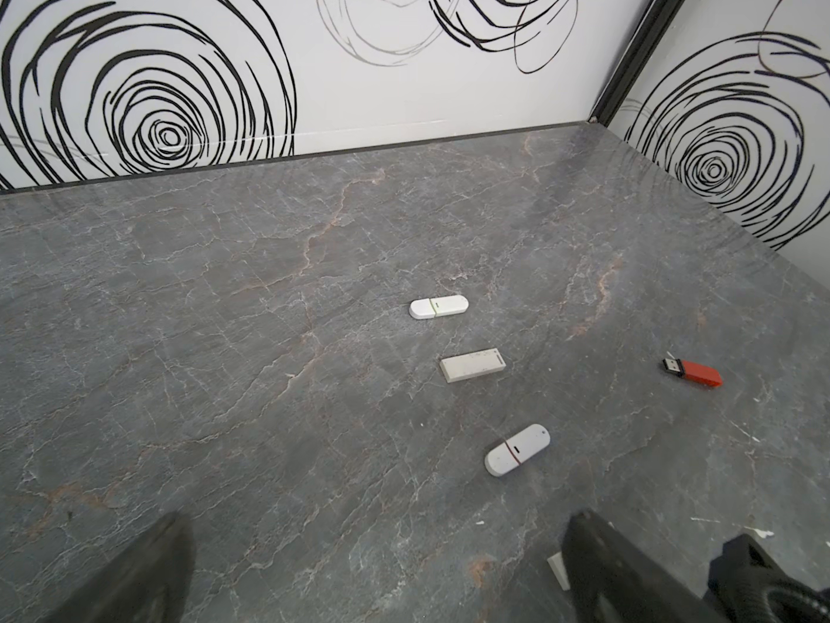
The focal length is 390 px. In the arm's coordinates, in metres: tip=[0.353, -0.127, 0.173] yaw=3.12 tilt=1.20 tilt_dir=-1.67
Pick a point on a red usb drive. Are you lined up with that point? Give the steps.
Red usb drive: pixel (692, 370)
Where the gripper would land, going straight down: (322, 614)
Gap right in the picture ≈ 0.337 m
Gap up in the picture ≈ 0.178 m
Picture right, in the arm's axes = (cos(yaw), sin(yaw)) = (cos(3.12), sin(3.12)) = (-1.000, 0.022)
Picture up, in the arm's axes = (-sin(yaw), cos(yaw)) = (-0.022, -1.000)
Move = gap right * picture right + gap up * picture up = 0.337 * (-1.000, 0.022) + 0.178 * (-0.022, -1.000) = (-0.341, -0.171) m
New position = tip + move = (0.353, -0.127) + (-0.341, -0.171) = (0.012, -0.298) m
Distance to move = sqrt((-0.341)^2 + (-0.171)^2) = 0.381 m
Lined up (within 0.02 m)? 0.381 >= 0.02, so no
